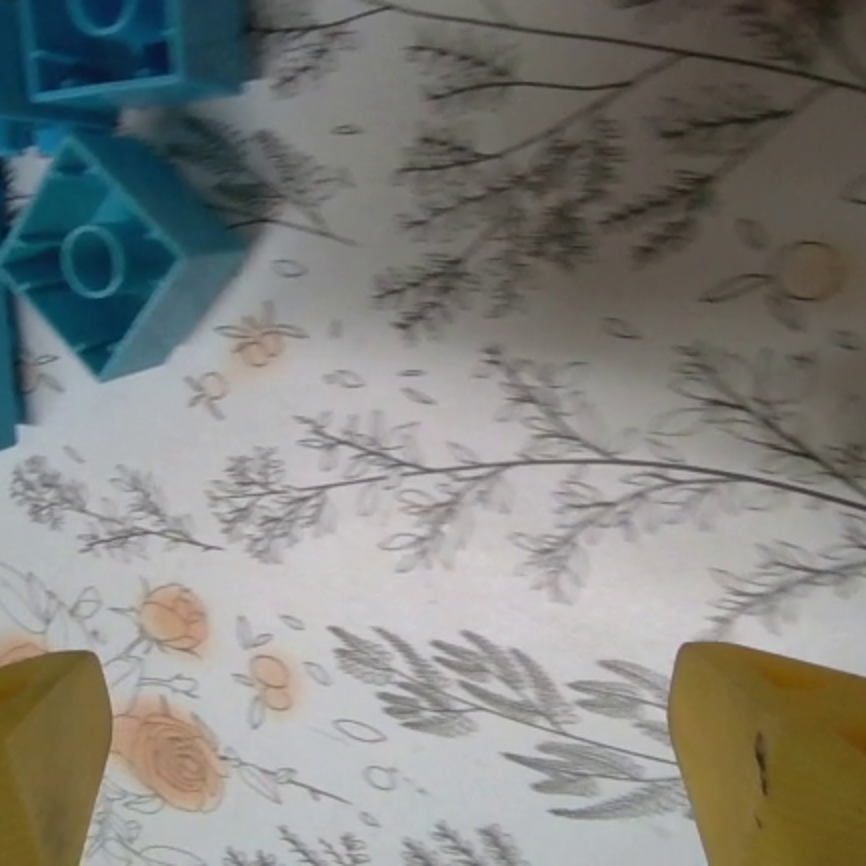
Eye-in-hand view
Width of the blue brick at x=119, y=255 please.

37 mm.

